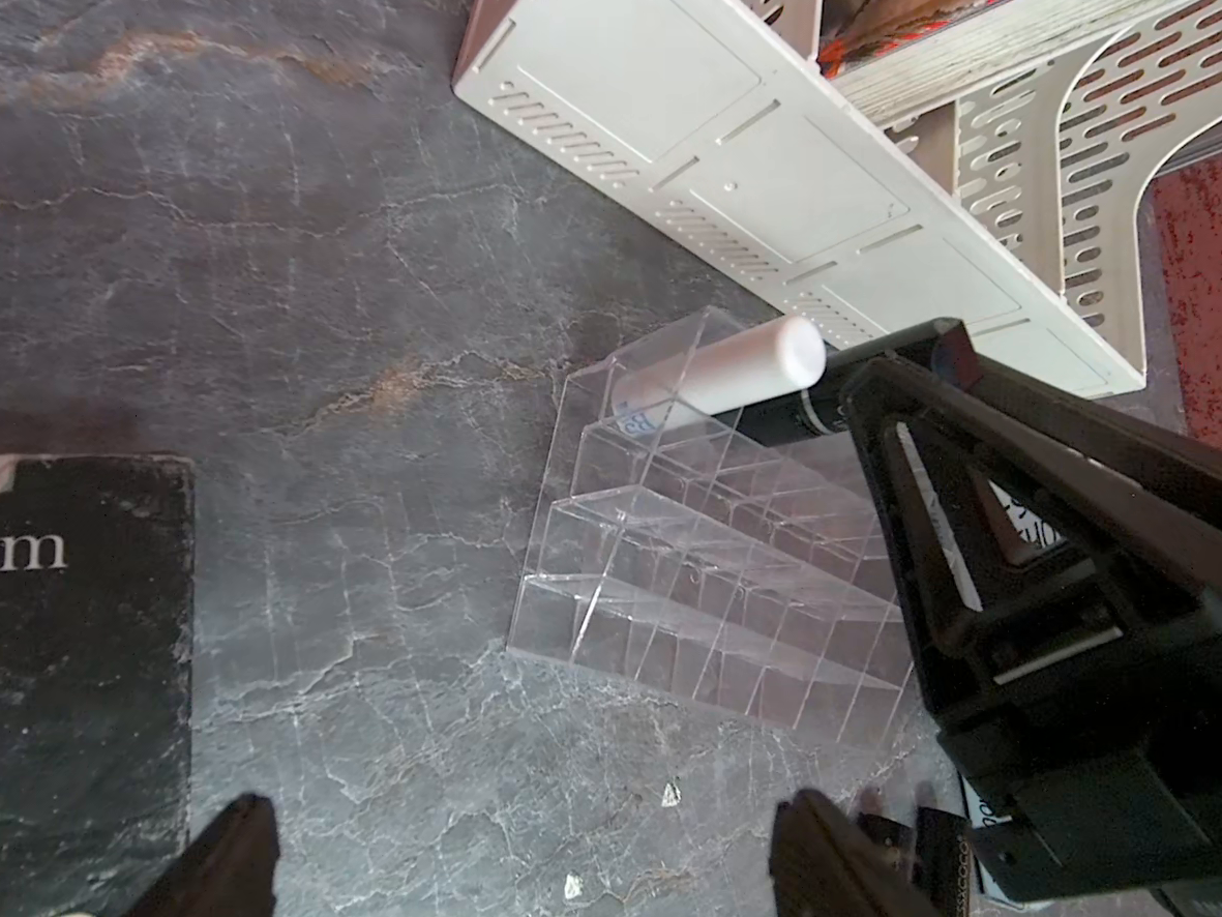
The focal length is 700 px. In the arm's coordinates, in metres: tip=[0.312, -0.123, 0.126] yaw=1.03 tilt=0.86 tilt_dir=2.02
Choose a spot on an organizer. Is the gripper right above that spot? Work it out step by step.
Organizer: at (709, 572)
Where the gripper would land: (299, 713)
Offset right in the picture ≈ 0.151 m
Offset up in the picture ≈ 0.037 m
Picture right, in the arm's axes = (cos(yaw), sin(yaw)) = (cos(1.03), sin(1.03)) = (0.515, 0.857)
Picture up, in the arm's axes = (-sin(yaw), cos(yaw)) = (-0.857, 0.515)
Move = offset right · picture right + offset up · picture up = 0.151 · (0.515, 0.857) + 0.037 · (-0.857, 0.515) = (0.046, 0.148) m
Target = tip + move = (0.312, -0.123) + (0.046, 0.148) = (0.358, 0.025) m
Length of the move = √(0.046² + 0.148²) = 0.155 m
Lined up (within 0.02 m)? 0.155 ≥ 0.02, so no
